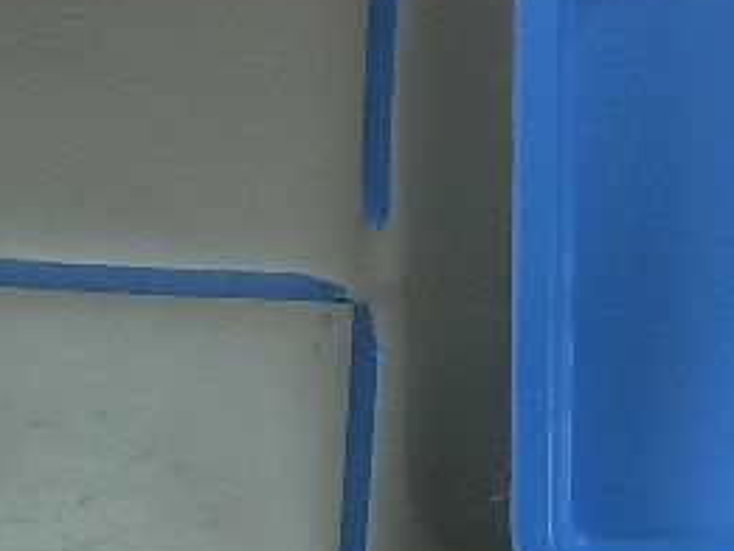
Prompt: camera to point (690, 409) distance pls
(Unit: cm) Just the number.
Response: 47.8

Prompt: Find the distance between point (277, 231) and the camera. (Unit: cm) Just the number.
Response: 47.4

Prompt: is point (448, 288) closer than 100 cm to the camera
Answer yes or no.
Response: Yes

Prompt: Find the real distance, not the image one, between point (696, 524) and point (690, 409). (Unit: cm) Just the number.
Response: 4.3

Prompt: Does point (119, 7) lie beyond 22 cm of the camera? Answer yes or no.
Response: Yes

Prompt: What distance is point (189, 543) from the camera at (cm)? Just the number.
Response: 48.3

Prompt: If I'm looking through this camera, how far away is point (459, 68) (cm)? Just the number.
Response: 46.9

